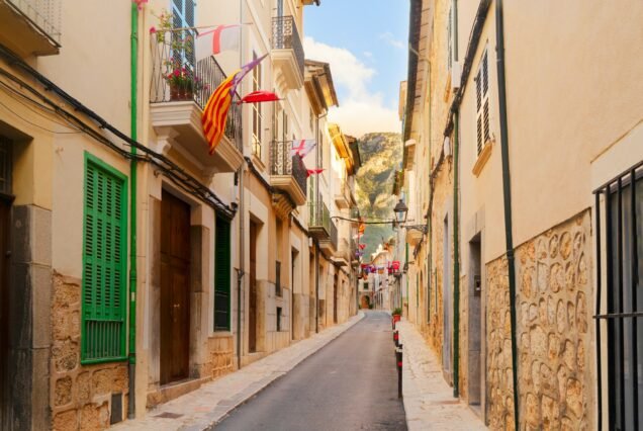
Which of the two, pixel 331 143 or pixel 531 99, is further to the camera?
pixel 331 143

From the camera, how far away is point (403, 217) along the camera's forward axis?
43.1 meters

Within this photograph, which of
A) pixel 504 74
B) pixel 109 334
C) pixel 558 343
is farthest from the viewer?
pixel 109 334

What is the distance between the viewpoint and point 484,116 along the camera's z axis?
805 centimetres

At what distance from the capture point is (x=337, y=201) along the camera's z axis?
43.8 meters

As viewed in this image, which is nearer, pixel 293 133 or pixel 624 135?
pixel 624 135

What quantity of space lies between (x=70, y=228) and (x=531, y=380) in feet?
15.9

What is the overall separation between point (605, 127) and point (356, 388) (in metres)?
9.36

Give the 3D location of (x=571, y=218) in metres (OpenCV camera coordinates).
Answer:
(1.55, 0.02, 4.45)

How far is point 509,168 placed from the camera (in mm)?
6555

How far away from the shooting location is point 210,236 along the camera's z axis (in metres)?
13.2

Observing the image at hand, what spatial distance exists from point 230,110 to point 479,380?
6.75 metres

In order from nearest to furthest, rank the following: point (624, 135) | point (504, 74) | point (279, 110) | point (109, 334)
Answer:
point (624, 135)
point (504, 74)
point (109, 334)
point (279, 110)

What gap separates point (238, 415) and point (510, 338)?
437 centimetres

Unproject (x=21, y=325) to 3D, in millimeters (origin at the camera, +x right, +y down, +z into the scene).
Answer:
(-2786, 1020, 6688)

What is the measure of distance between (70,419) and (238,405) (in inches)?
127

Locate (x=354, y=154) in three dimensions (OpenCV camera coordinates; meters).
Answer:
(2.39, -4.45, 52.31)

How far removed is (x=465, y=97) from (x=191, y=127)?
12.8ft

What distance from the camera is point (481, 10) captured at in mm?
7812

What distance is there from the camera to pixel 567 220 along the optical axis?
4539mm

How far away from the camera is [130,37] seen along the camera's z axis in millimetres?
9445

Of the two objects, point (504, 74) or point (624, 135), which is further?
point (504, 74)

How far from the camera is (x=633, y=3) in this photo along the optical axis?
3270 mm
